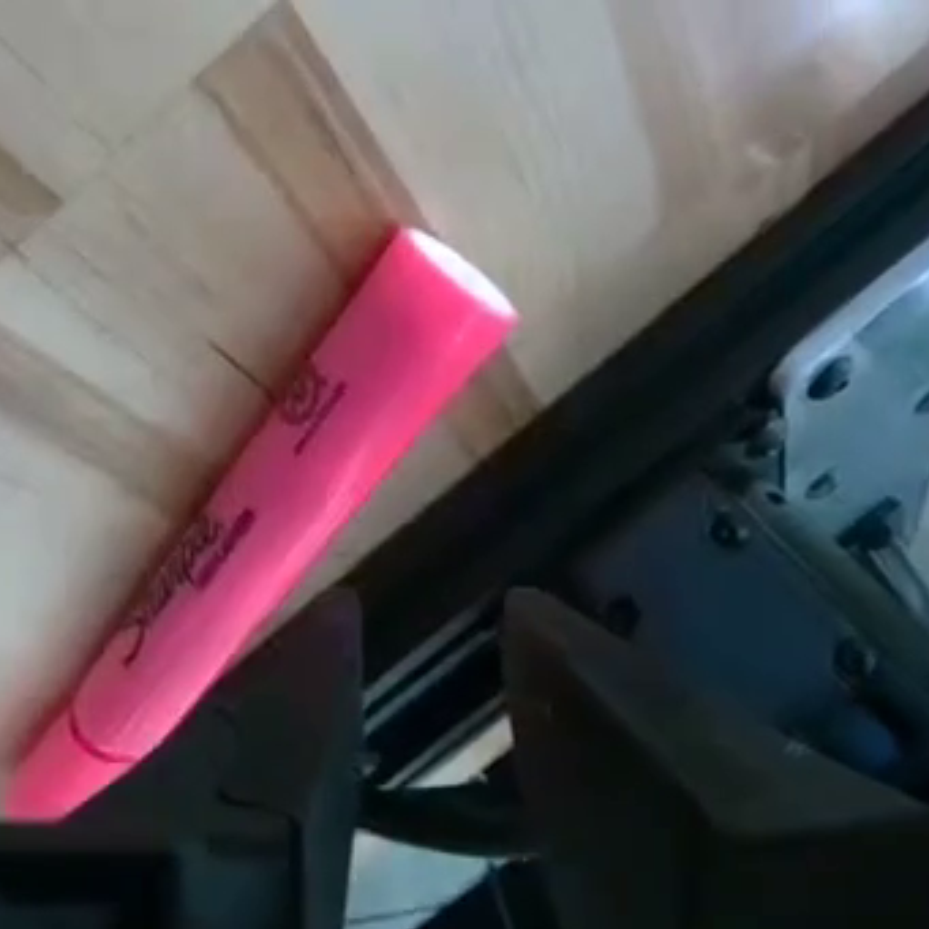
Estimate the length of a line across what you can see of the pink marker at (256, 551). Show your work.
Actual size: about 1.6 cm
Edge pixels: (201, 512), (298, 581)
Size in the image = sqrt((298 - 201)^2 + (581 - 512)^2) = 119 px
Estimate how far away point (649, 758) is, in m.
0.067
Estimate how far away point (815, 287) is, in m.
0.142
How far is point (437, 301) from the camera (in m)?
0.099
